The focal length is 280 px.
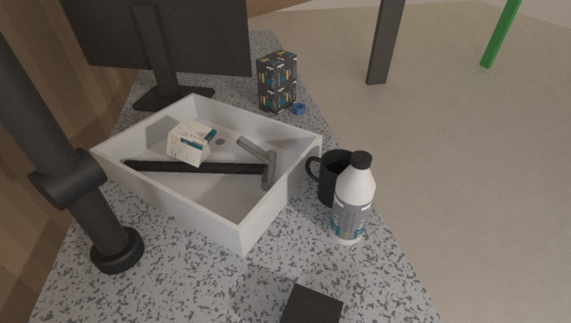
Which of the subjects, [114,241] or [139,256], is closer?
[114,241]

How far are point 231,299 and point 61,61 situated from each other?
2.528ft

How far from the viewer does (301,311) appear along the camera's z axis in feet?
1.235

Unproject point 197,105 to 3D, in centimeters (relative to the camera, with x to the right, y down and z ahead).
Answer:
(-24.7, -15.8, 80.1)

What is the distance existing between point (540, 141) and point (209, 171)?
2263mm

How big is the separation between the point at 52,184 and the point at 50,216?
39.4 centimetres

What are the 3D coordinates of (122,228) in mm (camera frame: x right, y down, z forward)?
(-263, 108, 459)

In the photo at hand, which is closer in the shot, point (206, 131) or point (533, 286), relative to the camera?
point (206, 131)

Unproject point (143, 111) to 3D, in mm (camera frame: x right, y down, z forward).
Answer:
(-431, -152, 865)

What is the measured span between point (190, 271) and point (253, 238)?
115 millimetres

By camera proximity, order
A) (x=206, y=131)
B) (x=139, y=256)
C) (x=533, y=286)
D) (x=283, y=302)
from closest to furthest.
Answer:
(x=283, y=302) → (x=139, y=256) → (x=206, y=131) → (x=533, y=286)

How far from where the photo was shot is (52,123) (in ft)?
1.057

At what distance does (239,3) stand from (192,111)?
1.012 ft

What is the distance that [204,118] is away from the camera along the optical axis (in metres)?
0.820

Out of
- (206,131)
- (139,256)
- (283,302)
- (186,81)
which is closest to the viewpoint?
(283,302)

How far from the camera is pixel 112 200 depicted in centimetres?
59.2

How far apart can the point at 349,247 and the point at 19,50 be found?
0.793m

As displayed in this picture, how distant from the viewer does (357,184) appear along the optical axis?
0.423 meters

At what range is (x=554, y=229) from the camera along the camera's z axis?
1.366 metres

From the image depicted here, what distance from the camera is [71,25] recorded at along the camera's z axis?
813mm

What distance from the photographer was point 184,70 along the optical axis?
841mm

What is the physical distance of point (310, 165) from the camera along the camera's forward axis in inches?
25.02

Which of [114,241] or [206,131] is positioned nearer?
[114,241]
